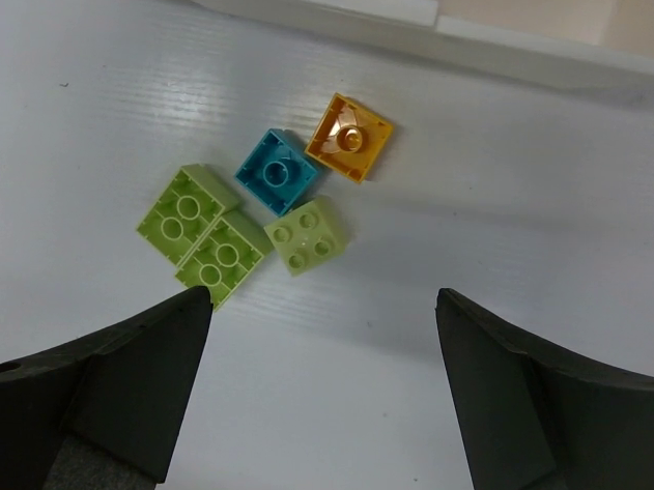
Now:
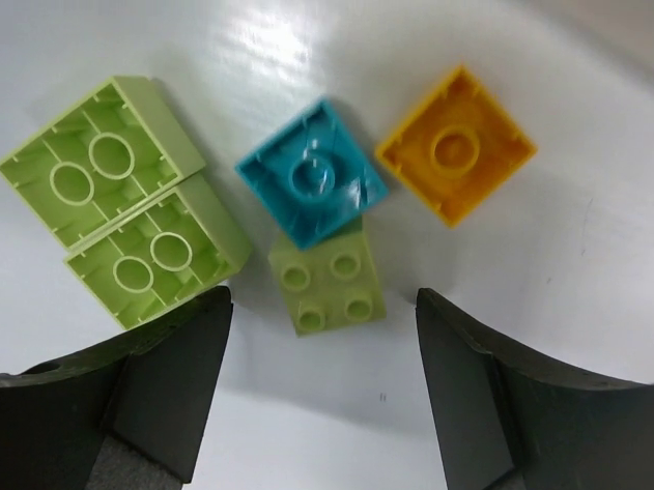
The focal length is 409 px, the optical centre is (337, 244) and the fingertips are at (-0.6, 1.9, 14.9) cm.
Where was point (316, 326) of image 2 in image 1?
[300, 266]
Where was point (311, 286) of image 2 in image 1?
[290, 239]
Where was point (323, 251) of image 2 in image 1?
[292, 215]
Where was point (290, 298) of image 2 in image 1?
[281, 250]
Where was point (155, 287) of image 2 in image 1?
[223, 280]
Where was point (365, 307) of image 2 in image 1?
[325, 245]
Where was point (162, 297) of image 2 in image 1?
[227, 285]
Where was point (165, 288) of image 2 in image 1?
[228, 279]
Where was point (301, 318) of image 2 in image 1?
[289, 262]
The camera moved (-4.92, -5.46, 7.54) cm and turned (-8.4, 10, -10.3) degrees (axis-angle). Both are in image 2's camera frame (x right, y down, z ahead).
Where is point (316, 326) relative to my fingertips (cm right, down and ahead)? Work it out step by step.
Same point in image 1: (300, 266)
Lens distortion: small
Corrected for the turn = (300, 266) rotated by (8.4, -10, 10.3) degrees = (228, 192)
Parallax in y = 192 - 326 = -134 px
Pixels from centre = 192 - 244 = -52 px
Depth = (focal length * move down - pixels from centre * move ahead) / parallax = (409 * (-5.46) - (-52) * 7.54) / (-134) = (-2233.14 - (-392.08)) / (-134) = -1841.06 / (-134) = 13.7 cm
Right of the camera = (x - centre x) * depth / focal length = (316 - 337) * 13.7 / 409 = -0.7 cm
Down from the camera = (y - centre y) * depth / focal length = (326 - 244) * 13.7 / 409 = 2.7 cm
From the fingertips = (right, down, depth) - fingertips = (-0.7, 2.7, 13.7) - (-0.6, 1.9, 14.9) = (-0.1, 0.8, -1.2) cm
Is that point where the fingertips would close? yes
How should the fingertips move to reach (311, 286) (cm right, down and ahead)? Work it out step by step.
Same point in image 1: (290, 239)
Lens distortion: small
Corrected for the turn = (290, 239) rotated by (8.4, -10, 10.3) degrees = (222, 162)
Parallax in y = 162 - 286 = -124 px
Pixels from centre = 162 - 244 = -82 px
Depth = (focal length * move down - pixels from centre * move ahead) / parallax = (409 * (-5.46) - (-82) * 7.54) / (-124) = (-2233.14 - (-618.28)) / (-124) = -1614.86 / (-124) = 13.0 cm
Right of the camera = (x - centre x) * depth / focal length = (311 - 337) * 13.0 / 409 = -0.8 cm
Down from the camera = (y - centre y) * depth / focal length = (286 - 244) * 13.0 / 409 = 1.3 cm
From the fingertips = (right, down, depth) - fingertips = (-0.8, 1.3, 13.0) - (-0.6, 1.9, 14.9) = (-0.2, -0.6, -1.9) cm
Is that point where the fingertips would close? no
